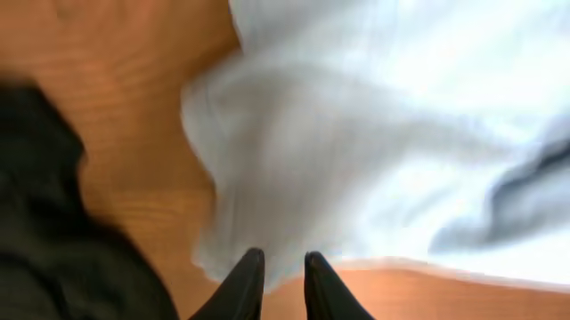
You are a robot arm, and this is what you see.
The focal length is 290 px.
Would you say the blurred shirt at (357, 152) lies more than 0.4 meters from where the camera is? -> no
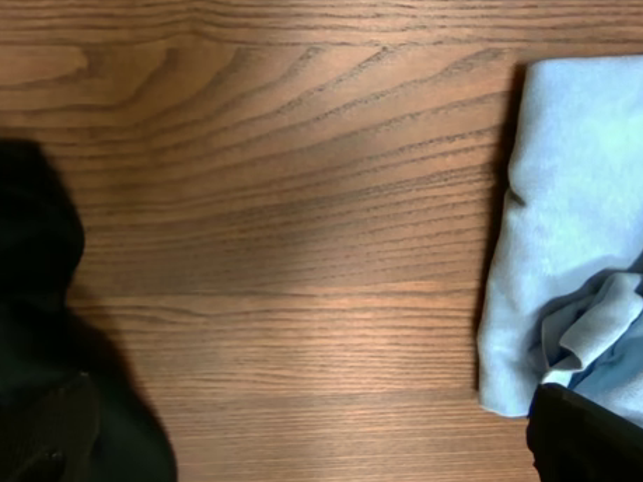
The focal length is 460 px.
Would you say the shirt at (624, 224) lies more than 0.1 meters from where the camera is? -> yes
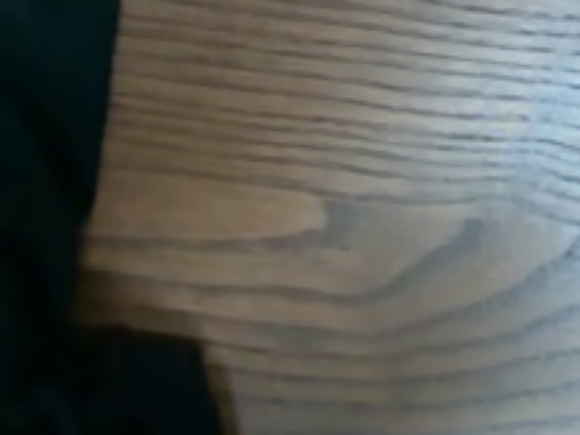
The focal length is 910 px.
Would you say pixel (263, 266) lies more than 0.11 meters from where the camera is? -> yes
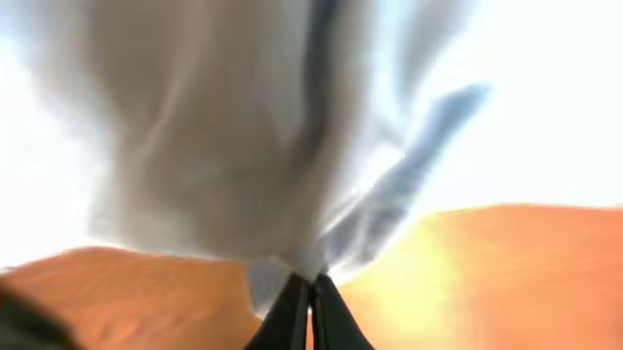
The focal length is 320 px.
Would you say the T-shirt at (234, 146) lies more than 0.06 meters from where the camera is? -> yes
